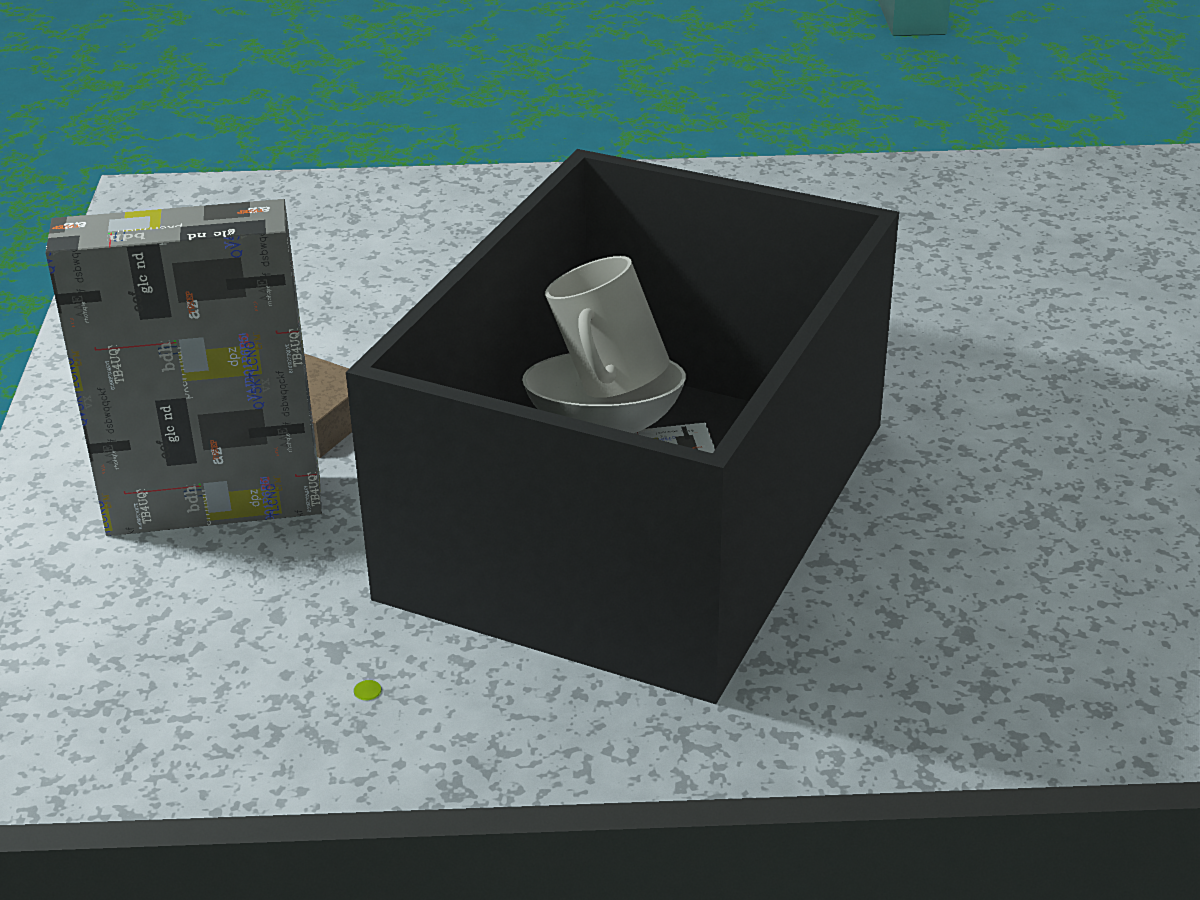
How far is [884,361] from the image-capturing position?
164.6 cm

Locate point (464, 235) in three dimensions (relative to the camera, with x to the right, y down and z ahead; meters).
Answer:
(-0.145, -0.230, 1.994)

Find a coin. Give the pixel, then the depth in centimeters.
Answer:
(367, 690), 141.3 centimeters

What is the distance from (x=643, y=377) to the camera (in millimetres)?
1541

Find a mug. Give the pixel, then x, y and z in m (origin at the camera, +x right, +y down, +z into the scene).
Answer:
[608,327], at (0.007, -0.100, 1.520)

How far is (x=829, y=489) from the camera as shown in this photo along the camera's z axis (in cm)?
156.9

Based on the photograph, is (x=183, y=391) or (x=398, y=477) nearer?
(x=398, y=477)

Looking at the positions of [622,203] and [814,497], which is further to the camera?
[622,203]

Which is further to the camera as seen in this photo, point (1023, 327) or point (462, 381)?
point (1023, 327)

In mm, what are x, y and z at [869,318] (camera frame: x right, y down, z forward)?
(226, -110, 1556)

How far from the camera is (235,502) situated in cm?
157.5

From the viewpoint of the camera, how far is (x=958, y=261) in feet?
6.345

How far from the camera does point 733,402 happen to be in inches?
67.79

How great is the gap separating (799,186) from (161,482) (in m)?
0.850

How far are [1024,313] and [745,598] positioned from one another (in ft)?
1.959

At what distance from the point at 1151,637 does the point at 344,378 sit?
739 mm

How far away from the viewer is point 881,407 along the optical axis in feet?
5.506

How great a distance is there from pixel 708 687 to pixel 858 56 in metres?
2.756

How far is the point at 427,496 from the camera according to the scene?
1409mm
